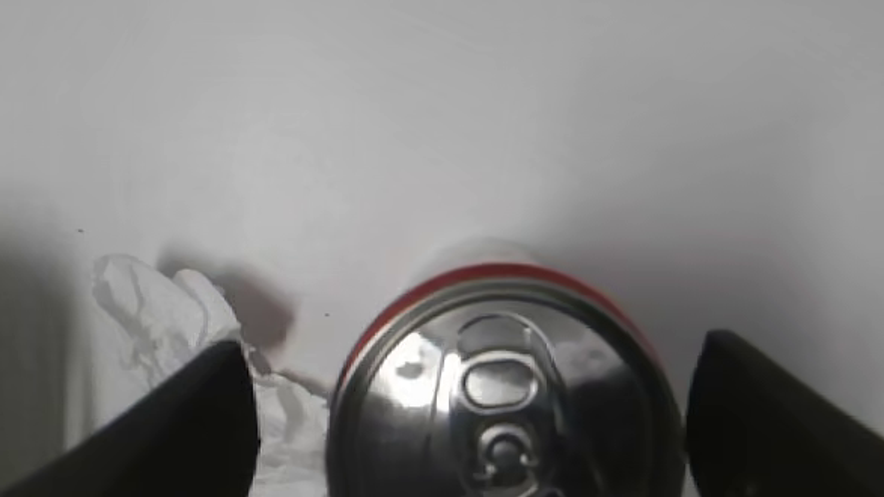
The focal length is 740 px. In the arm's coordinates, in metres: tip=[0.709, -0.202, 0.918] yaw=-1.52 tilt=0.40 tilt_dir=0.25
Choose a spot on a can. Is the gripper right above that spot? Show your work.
Can: at (506, 463)
Going straight down, the gripper lands at: (477, 398)
Error right in the picture ≈ 0.006 m
Error up in the picture ≈ -0.006 m
Picture right, in the arm's axes = (cos(yaw), sin(yaw)) = (cos(-1.52), sin(-1.52)) = (0.051, -0.999)
Picture up, in the arm's axes = (-sin(yaw), cos(yaw)) = (0.999, 0.051)
Move = error right × picture right + error up × picture up = 0.006 × (0.051, -0.999) + (-0.006) × (0.999, 0.051) = (-0.006, -0.006) m
Target = tip + move = (0.709, -0.202) + (-0.006, -0.006) = (0.703, -0.208) m
Length of the move = √((-0.006)² + (-0.006)²) = 0.008 m
Lined up (within 0.02 m)? 0.008 < 0.02, so yes
